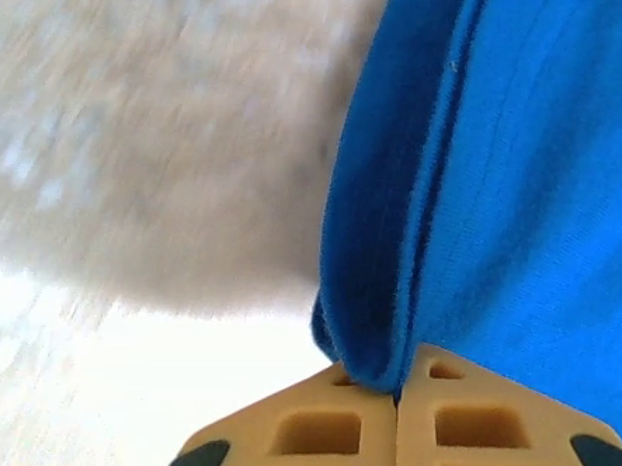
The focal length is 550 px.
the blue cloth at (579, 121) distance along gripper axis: 3.9 centimetres
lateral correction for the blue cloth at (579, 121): right
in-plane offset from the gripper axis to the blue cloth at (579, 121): right 3.9 centimetres and up 3.1 centimetres
